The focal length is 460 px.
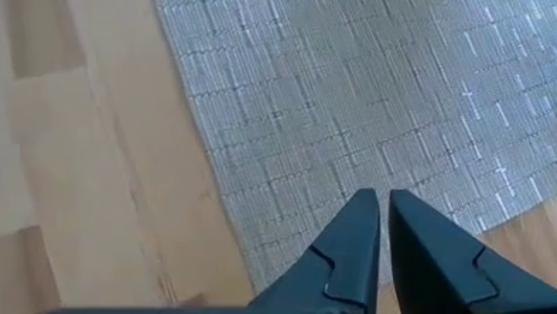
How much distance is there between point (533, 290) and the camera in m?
0.06

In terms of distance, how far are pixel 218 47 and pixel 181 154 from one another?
0.07 m

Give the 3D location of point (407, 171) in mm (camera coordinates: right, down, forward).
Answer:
(79, 9, 272)

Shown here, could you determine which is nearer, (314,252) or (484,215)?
(314,252)

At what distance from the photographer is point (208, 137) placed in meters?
0.25

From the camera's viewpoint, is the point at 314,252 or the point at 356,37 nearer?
the point at 314,252

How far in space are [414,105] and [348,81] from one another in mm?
47

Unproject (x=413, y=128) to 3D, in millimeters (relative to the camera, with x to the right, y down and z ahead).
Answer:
(85, -18, 280)

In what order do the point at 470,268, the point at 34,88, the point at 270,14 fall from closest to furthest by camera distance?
1. the point at 470,268
2. the point at 34,88
3. the point at 270,14

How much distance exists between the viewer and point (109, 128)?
0.797ft

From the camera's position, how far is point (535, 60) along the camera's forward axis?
0.32 m

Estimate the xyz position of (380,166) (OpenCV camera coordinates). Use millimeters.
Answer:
(62, 5, 270)

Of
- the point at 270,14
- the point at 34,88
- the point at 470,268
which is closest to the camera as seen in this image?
the point at 470,268

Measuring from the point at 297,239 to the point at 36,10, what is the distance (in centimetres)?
18.1

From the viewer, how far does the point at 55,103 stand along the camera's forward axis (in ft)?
0.79

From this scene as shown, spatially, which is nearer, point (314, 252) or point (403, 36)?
point (314, 252)

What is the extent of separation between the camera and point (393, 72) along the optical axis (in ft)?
0.94

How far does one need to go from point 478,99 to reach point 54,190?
25.6cm

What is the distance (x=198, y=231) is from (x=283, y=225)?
44 mm

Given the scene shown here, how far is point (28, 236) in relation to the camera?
0.23 meters

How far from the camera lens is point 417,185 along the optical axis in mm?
272

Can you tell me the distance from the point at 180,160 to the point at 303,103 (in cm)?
7.6

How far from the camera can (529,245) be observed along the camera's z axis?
11.06 inches
